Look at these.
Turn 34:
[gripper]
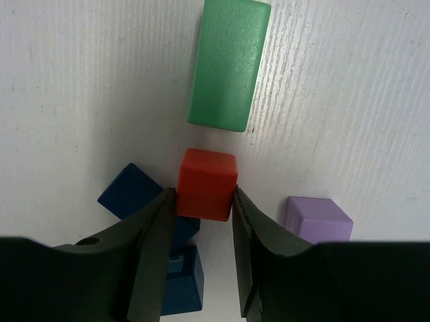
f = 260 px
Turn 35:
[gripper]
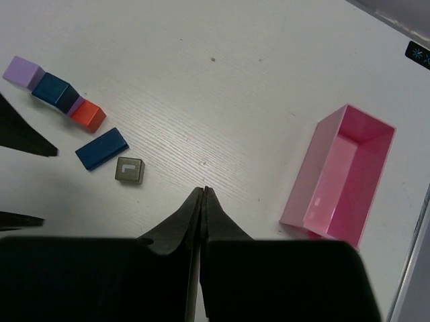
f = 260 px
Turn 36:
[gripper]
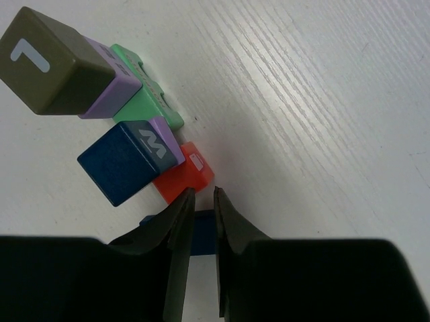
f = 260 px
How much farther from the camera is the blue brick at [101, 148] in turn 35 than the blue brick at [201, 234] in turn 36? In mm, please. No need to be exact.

153 millimeters.

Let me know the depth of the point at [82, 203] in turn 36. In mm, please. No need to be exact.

208 millimeters.

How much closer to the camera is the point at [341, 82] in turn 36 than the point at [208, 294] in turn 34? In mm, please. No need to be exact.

30 millimeters.

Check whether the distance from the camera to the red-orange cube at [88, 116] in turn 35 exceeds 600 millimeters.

No.

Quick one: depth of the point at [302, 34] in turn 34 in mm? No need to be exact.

144 millimeters.

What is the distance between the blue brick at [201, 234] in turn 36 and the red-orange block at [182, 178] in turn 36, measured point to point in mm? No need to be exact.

48 millimeters.

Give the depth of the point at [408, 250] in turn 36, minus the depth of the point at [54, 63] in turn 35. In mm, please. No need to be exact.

-181 millimeters.

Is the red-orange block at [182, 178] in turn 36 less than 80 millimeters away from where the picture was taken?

No.

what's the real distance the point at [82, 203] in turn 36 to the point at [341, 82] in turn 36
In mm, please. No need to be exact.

208 millimeters.

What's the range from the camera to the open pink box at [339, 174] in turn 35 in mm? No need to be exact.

388 millimeters.

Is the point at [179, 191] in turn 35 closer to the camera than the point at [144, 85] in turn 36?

No.

